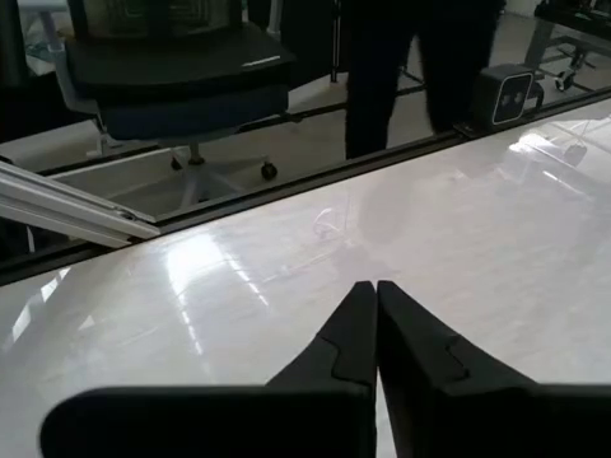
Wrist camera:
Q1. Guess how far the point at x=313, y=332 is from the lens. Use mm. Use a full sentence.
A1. The distance from the camera to the point at x=313, y=332 comes out to 210 mm.

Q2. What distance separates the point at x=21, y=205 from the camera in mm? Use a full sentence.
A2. Seen from the camera, the point at x=21, y=205 lies at a depth of 220 mm.

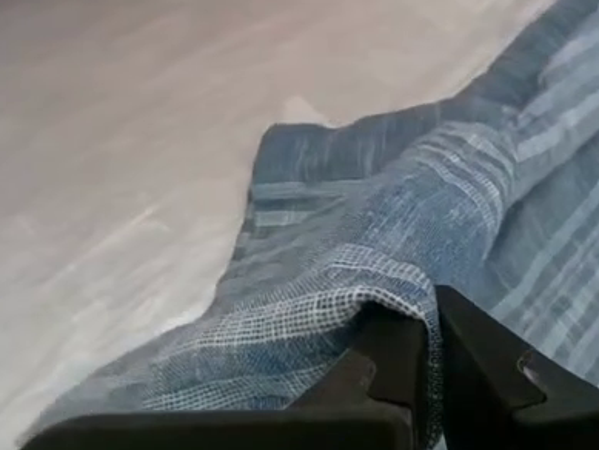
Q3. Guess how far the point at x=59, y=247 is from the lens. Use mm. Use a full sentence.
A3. The distance from the camera to the point at x=59, y=247 comes out to 267 mm.

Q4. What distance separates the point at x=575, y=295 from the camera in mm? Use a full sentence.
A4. Seen from the camera, the point at x=575, y=295 lies at a depth of 260 mm.

